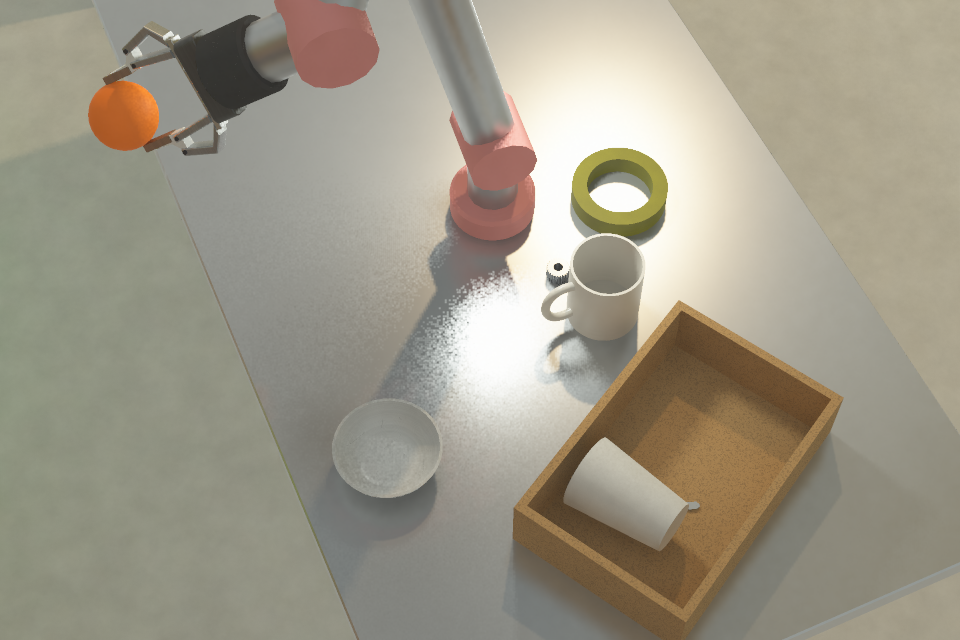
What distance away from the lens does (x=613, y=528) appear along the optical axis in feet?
5.315

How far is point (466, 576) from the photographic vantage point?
1596 mm

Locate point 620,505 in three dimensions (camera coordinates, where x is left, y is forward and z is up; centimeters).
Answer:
(-13.9, 156.3, -18.3)

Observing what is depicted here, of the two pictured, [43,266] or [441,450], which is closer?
[441,450]

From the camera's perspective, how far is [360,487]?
1.627 m

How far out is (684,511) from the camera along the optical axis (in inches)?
62.19

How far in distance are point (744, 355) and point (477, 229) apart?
0.341 m

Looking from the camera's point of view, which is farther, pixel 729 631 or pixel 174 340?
pixel 174 340

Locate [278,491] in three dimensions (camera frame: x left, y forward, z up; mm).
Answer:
(305, 2397, -260)

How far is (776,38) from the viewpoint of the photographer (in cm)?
287.1

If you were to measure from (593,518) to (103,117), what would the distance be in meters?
0.629

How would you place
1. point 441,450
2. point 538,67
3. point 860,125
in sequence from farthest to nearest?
point 860,125 > point 538,67 > point 441,450

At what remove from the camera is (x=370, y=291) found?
5.826 feet

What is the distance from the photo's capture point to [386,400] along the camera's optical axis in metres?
1.664

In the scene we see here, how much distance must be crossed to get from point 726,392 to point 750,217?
0.779ft

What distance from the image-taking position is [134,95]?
1490 millimetres

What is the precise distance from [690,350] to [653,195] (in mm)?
202
